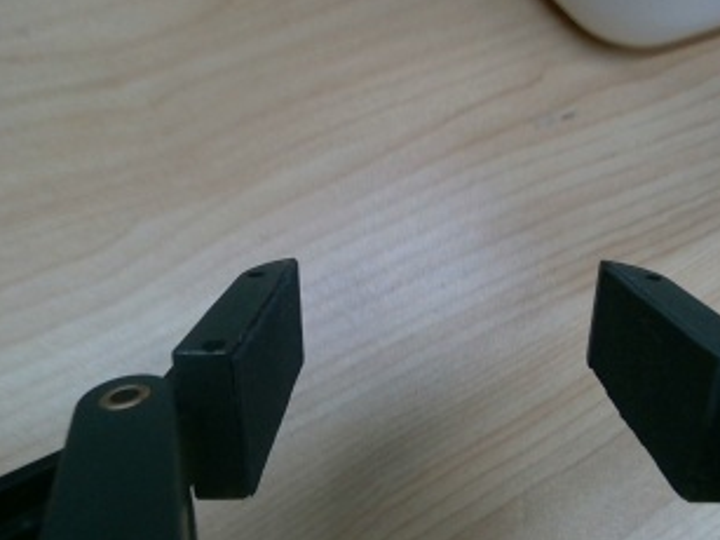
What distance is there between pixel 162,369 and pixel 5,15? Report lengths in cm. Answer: I get 16.4 centimeters.
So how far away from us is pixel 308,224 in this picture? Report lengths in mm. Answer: Roughly 164 millimeters.
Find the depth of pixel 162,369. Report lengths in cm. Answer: The depth is 14.4 centimeters.
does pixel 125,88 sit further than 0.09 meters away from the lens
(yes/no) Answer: Yes.
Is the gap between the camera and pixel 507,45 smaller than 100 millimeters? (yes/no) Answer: No.
